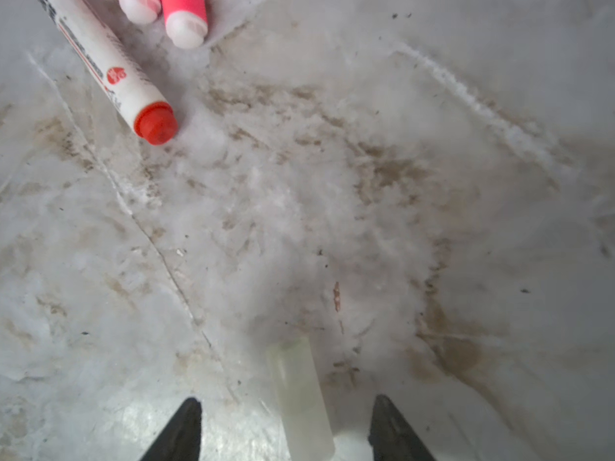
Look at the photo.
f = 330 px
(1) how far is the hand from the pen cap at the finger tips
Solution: 0.9 in
